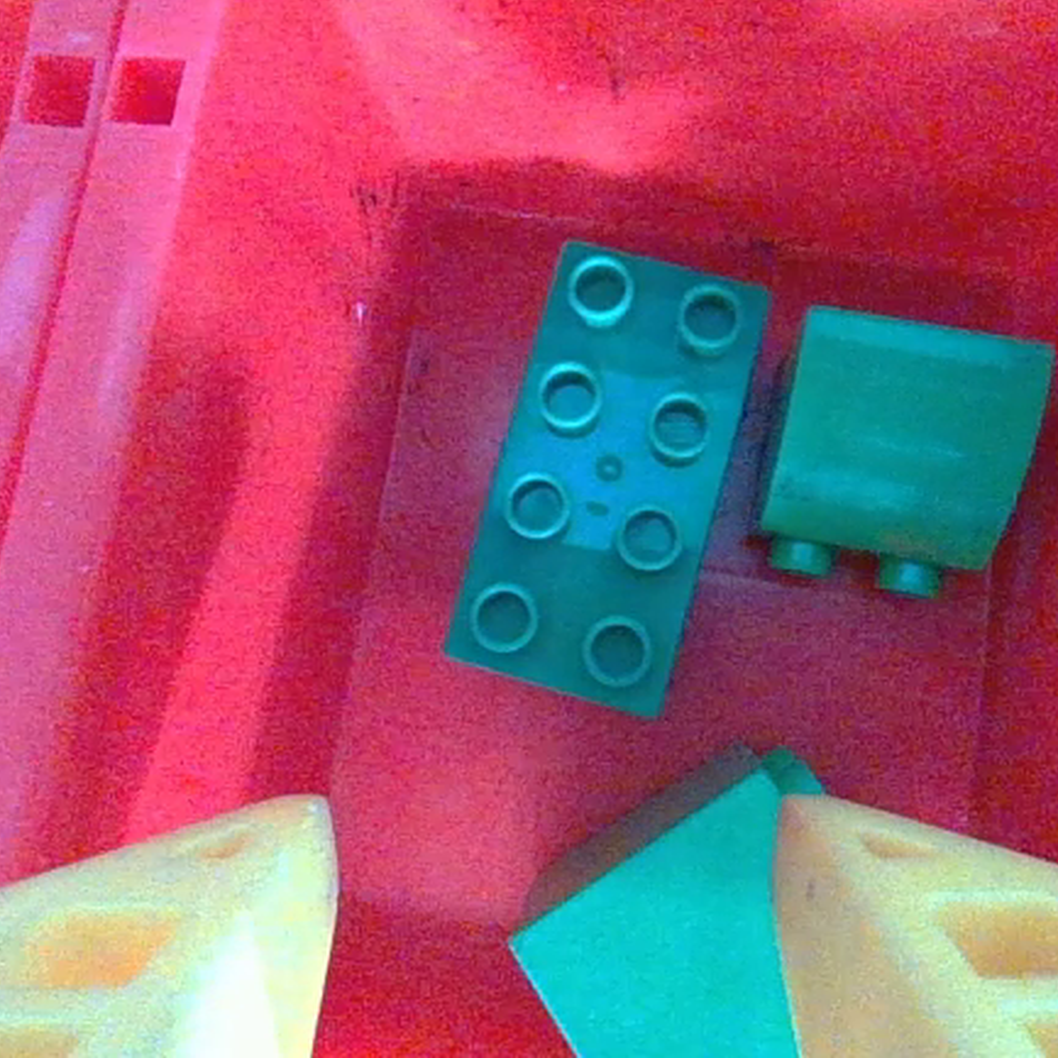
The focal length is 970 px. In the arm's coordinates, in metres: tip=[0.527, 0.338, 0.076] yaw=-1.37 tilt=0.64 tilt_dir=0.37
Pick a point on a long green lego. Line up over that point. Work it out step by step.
Long green lego: pixel (648, 949)
Where the gripper would land: (595, 776)
Gap right in the image: about 0.009 m
Gap up in the image: about -0.017 m
Image right, in the arm's axes = (cos(yaw), sin(yaw)) = (cos(-1.37), sin(-1.37)) = (0.199, -0.980)
Image up, in the arm's axes = (-sin(yaw), cos(yaw)) = (0.980, 0.199)
Move = gap right * image right + gap up * image up = 0.009 * (0.199, -0.980) + (-0.017) * (0.980, 0.199) = (-0.015, -0.012) m
New position = tip + move = (0.527, 0.338) + (-0.015, -0.012) = (0.512, 0.326) m
Distance to move = sqrt((-0.015)^2 + (-0.012)^2) = 0.019 m
Lined up before moving (within 0.02 m)? 0.019 < 0.02, so yes
